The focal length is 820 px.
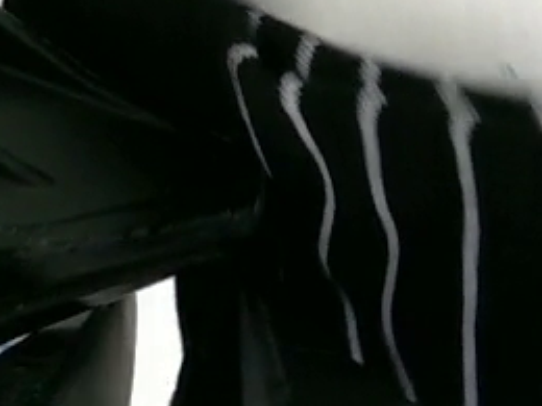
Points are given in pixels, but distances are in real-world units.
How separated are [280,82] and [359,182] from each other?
0.02 meters

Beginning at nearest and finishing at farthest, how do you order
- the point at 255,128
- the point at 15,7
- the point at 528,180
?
the point at 528,180, the point at 255,128, the point at 15,7

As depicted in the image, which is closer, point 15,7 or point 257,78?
point 257,78

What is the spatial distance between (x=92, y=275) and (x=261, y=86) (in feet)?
0.11

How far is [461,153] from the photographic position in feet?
0.31

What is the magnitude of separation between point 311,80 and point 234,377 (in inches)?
2.31

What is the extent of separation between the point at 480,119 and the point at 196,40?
0.140ft

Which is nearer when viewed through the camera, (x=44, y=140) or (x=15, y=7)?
(x=44, y=140)

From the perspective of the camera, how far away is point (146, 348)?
0.22 meters

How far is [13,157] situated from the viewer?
0.10 m

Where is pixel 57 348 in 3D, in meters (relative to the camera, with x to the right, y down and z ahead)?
(-0.027, 0.018, 0.101)

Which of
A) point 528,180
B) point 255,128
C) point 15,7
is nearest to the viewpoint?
point 528,180

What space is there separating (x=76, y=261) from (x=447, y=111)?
4.7 cm

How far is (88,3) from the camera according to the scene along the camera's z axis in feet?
0.41

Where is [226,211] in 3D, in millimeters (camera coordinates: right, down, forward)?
(-6, 1, 115)

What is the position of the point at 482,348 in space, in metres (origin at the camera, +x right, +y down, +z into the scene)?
(0.026, 0.018, 0.105)

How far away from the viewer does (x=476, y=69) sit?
93 millimetres

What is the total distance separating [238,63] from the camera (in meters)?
0.11

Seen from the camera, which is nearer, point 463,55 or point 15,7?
point 463,55

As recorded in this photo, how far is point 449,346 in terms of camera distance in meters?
0.11

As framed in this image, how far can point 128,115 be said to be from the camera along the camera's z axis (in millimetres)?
119

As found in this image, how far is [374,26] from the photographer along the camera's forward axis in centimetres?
10.0

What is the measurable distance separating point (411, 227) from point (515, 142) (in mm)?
19
